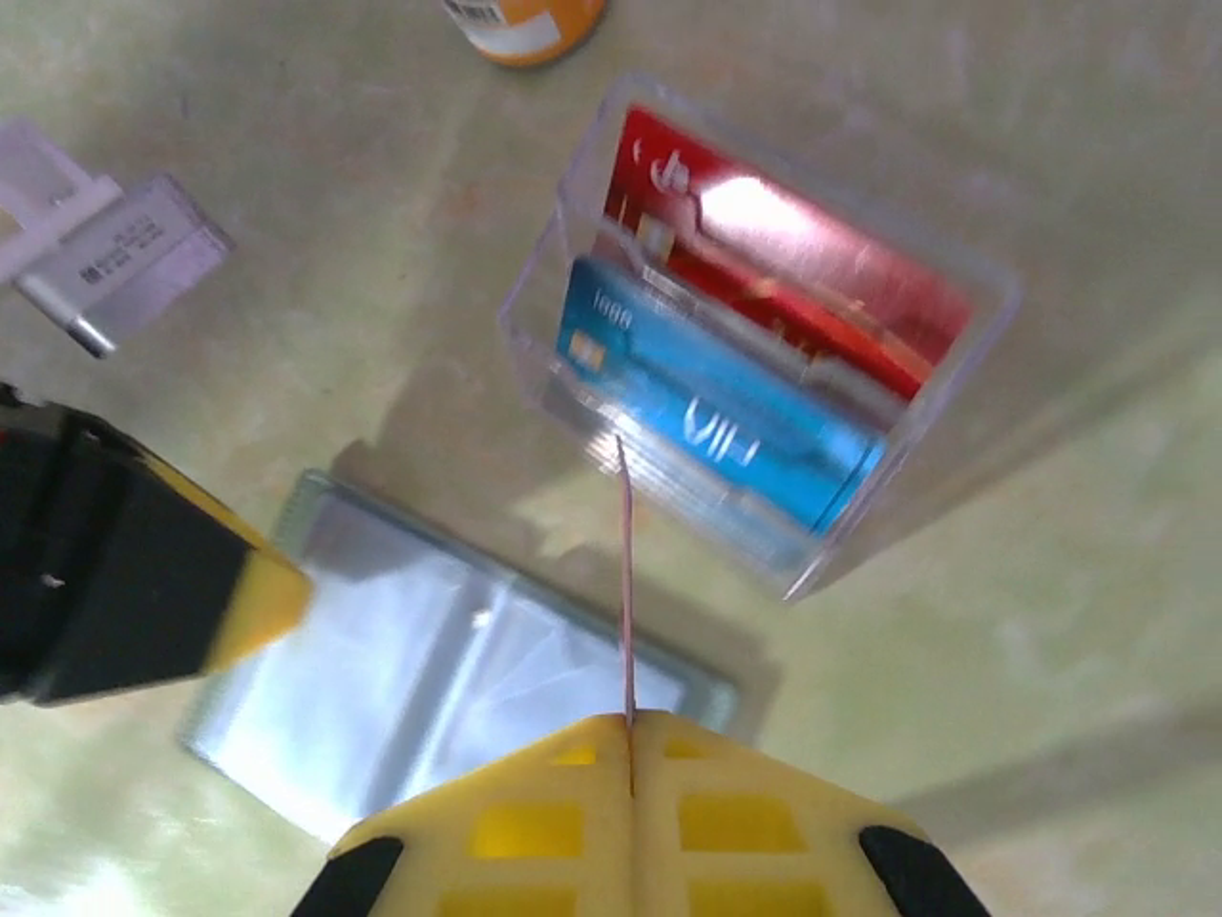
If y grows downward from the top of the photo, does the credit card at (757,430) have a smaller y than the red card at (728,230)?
no
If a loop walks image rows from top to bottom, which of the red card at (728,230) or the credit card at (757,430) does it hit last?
the credit card
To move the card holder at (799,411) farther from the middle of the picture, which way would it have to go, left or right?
right
